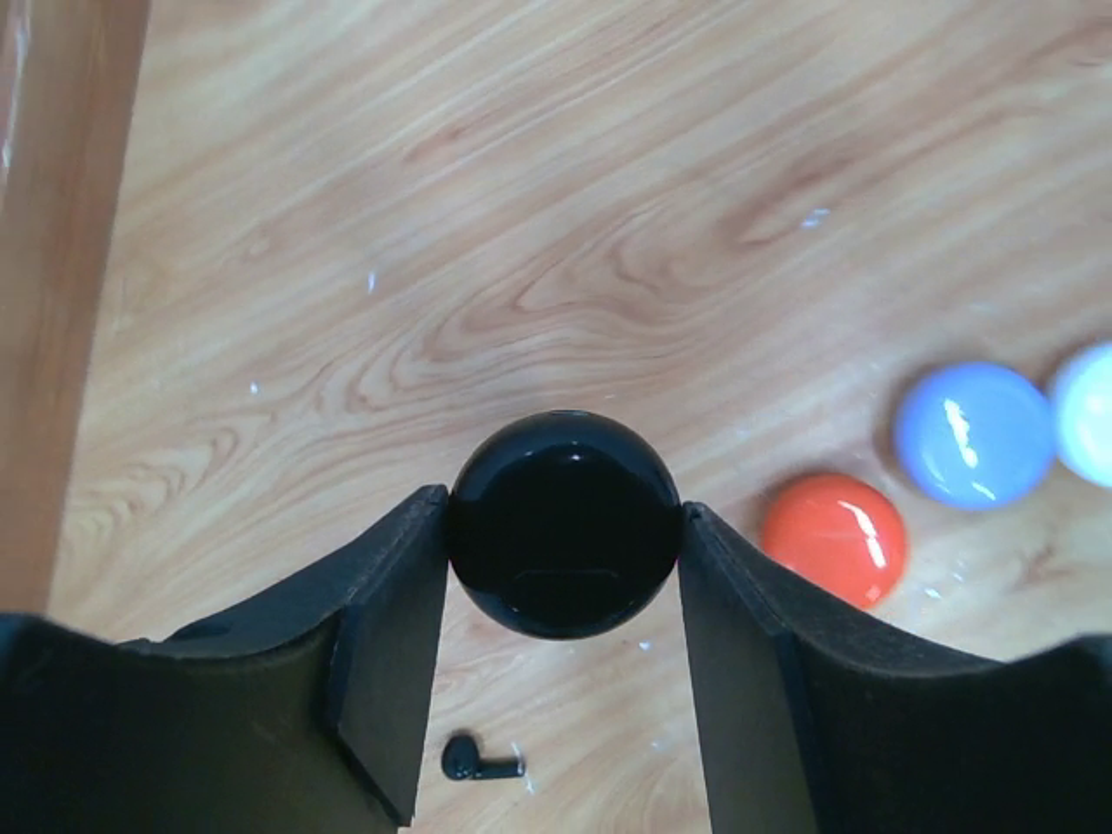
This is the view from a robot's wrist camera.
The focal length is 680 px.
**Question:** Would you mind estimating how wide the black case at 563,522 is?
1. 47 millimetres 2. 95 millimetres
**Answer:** 1

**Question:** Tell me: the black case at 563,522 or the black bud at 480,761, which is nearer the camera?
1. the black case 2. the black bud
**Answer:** 1

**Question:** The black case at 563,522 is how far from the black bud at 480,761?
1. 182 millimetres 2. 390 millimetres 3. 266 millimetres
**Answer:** 1

